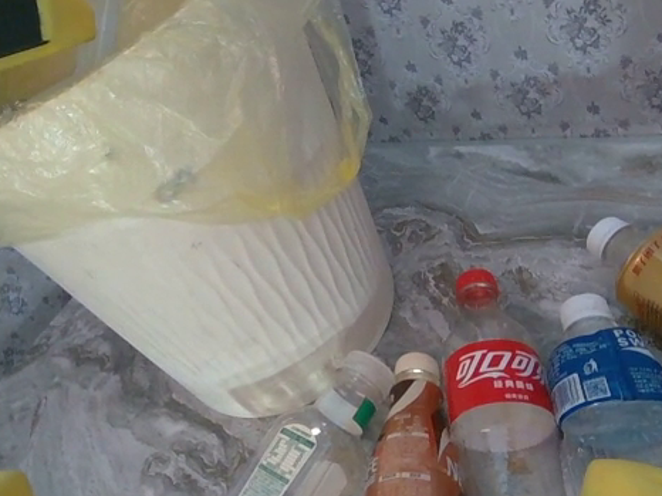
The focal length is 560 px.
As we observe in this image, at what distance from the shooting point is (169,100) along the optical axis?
25.1 cm

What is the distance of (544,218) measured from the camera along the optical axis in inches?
19.35

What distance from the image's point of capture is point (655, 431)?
28.6cm

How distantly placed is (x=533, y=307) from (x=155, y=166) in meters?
0.305

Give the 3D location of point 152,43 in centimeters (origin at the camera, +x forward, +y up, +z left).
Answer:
(24.8, 9.1, 7.9)

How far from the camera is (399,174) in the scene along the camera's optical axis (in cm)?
62.0

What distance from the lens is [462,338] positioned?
15.64 inches

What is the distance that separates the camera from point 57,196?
10.34 inches

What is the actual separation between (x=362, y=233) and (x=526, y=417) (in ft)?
0.582

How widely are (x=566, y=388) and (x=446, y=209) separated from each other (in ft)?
0.857

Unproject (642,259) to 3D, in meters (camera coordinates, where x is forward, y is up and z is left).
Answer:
(0.353, -0.008, -0.193)

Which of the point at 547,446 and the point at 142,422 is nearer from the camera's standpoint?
the point at 547,446

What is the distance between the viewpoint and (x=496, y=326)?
1.239ft

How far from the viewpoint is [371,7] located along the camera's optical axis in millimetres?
579

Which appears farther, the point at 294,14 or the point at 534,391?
the point at 534,391

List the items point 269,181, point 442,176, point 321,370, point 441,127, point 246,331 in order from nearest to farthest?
1. point 269,181
2. point 246,331
3. point 321,370
4. point 442,176
5. point 441,127

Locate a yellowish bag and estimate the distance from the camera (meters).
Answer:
(201, 111), 0.256 meters

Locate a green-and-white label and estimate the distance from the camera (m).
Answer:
(272, 482), 0.340 m

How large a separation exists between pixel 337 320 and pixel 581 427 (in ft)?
0.582
